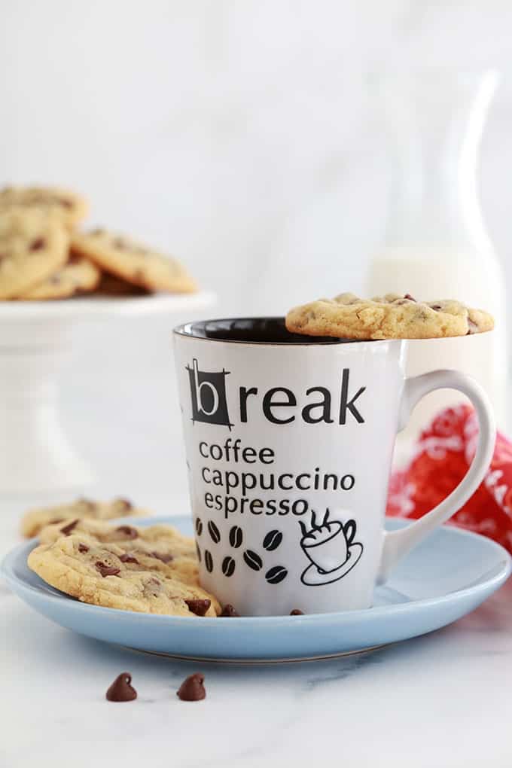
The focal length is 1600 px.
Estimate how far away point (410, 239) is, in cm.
92.8
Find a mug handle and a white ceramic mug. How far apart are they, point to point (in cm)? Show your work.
Mug handle: pixel (467, 483), depth ≈ 59.5 cm
White ceramic mug: pixel (301, 461), depth ≈ 57.5 cm
Gap across the image ≈ 6.3 cm
Depth gap = 59.5 - 57.5 = 2.0 cm
Straight-line distance = sqrt(gap across the image^2 + depth gap^2) = sqrt(6.3^2 + 2.0^2) = 6.6 cm
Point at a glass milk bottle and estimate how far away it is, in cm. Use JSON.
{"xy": [443, 227], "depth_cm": 92.0}
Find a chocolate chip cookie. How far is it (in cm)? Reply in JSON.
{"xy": [387, 318], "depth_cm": 55.4}
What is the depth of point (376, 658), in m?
0.579
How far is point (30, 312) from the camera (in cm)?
88.8
